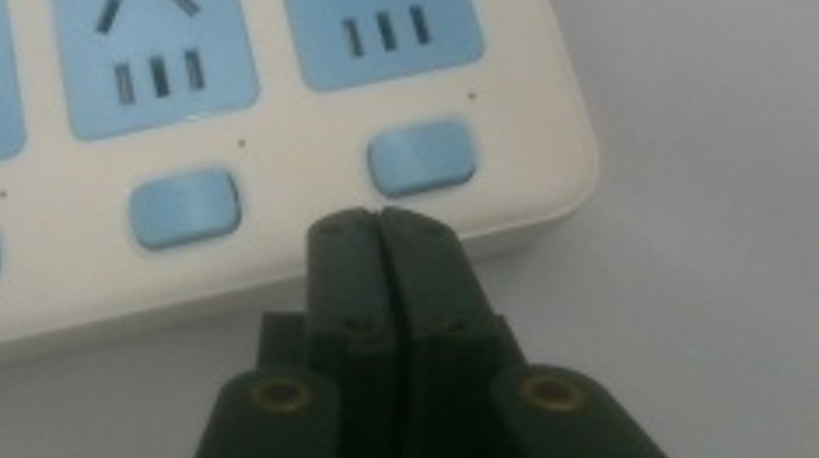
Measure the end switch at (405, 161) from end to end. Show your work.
True span ≈ 1.9 cm
Opposite edges: (368, 170), (474, 146)
Span in the image = √((474 − 368)² + (170 − 146)²) = 109 px
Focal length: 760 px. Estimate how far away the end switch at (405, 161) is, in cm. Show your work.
Depth = focal length × true span ÷ span in the image = 760 × 1.9 ÷ 109 = 13.2 cm
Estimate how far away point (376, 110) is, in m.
0.14
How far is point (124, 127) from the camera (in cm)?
13.4
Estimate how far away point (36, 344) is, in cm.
13.6
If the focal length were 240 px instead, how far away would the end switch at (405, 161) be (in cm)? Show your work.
Depth = focal length × true span ÷ span in the image = 240 × 1.9 ÷ 109 = 4.2 cm
